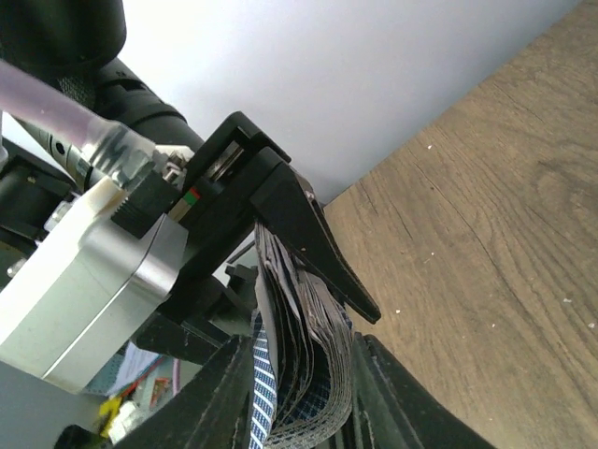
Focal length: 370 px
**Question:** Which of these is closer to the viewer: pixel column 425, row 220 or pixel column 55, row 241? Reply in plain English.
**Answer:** The closer one is pixel column 55, row 241.

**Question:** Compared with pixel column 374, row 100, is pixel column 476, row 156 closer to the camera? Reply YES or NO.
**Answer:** YES

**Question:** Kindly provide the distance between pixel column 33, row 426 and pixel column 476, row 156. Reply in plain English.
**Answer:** Roughly 106.6 inches.

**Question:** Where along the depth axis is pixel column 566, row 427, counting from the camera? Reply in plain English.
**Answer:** 10.2 inches.

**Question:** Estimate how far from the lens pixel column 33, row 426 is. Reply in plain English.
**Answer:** I'd estimate 82.5 inches.

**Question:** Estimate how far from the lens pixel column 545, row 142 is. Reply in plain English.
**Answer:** Maybe 15.8 inches.

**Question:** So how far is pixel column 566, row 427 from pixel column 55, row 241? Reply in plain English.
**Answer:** Roughly 13.2 inches.

